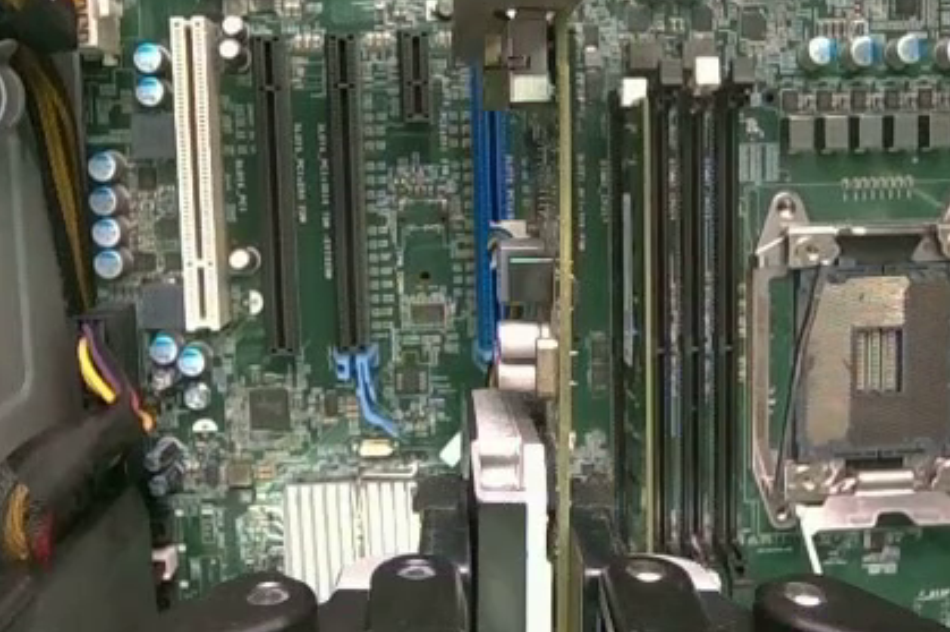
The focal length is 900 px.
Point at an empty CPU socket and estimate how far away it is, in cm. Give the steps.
Position in the image: (874, 356)
Endpoints: (872, 220), (879, 488)
Size in pixels = √((879 - 872)² + (488 - 220)²) = 268 px
Physical size ≈ 8.1 cm
Distance from the camera = focal length · physical size / size in pixels = 900 · 8.1 / 268 = 27.2 cm
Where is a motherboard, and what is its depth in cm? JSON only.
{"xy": [352, 243], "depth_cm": 25.5}
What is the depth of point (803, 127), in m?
0.26
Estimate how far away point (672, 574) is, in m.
0.11
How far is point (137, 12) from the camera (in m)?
0.25
